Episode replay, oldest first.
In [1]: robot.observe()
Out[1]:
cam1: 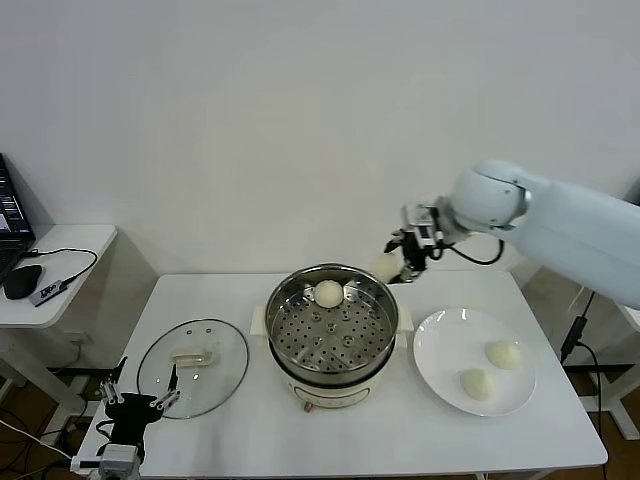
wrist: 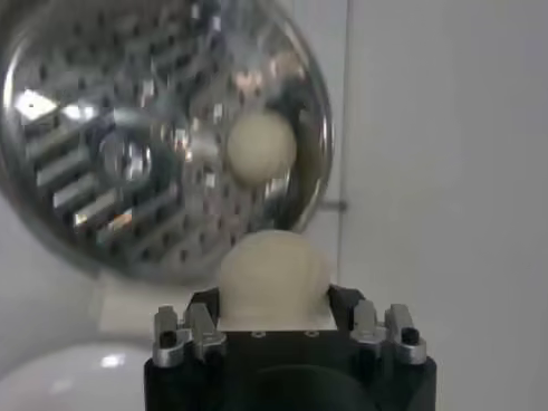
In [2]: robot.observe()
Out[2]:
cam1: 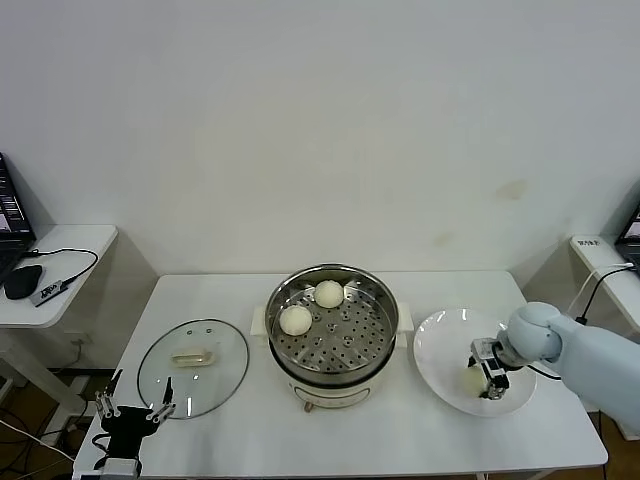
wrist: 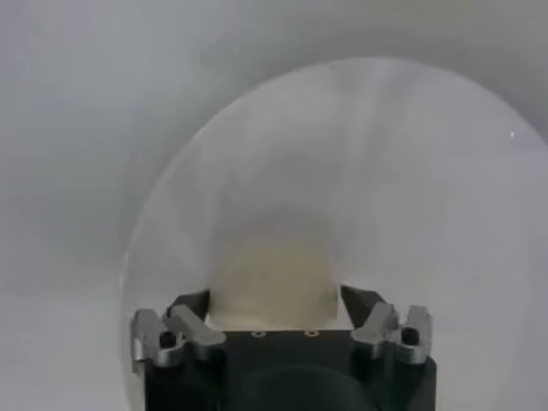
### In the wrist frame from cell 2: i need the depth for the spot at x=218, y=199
22.0 centimetres

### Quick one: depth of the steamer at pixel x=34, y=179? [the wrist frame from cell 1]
30.1 centimetres

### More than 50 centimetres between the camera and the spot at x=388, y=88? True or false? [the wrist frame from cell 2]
false

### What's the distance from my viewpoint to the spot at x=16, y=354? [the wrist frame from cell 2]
21.2 centimetres

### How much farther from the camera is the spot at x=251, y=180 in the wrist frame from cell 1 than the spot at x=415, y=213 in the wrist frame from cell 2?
12.9 centimetres

